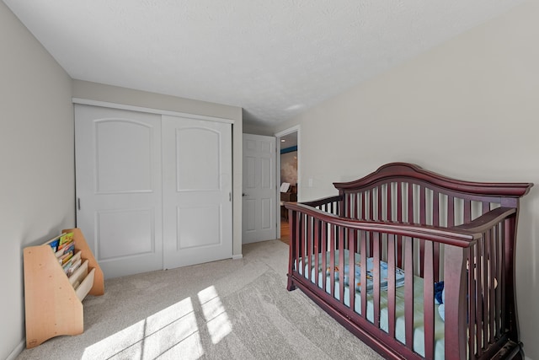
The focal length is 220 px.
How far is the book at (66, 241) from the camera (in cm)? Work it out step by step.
Edge pixels: (58, 245), (73, 235)
Physical size ≈ 15.3 cm
Apparent size = √((73 - 58)² + (245 - 235)²) = 18 px
Distance from the camera = focal length · physical size / apparent size = 220 · 15.3 / 18 = 187.0 cm
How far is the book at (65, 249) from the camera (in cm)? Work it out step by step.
Edge pixels: (55, 254), (74, 244)
Physical size ≈ 17.8 cm
Apparent size = √((74 - 55)² + (254 - 244)²) = 21 px
Distance from the camera = focal length · physical size / apparent size = 220 · 17.8 / 21 = 186.5 cm
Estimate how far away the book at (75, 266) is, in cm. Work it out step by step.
Edge pixels: (81, 258), (66, 274)
Physical size ≈ 18.6 cm
Apparent size = √((81 - 66)² + (274 - 258)²) = 22 px
Distance from the camera = focal length · physical size / apparent size = 220 · 18.6 / 22 = 186.0 cm
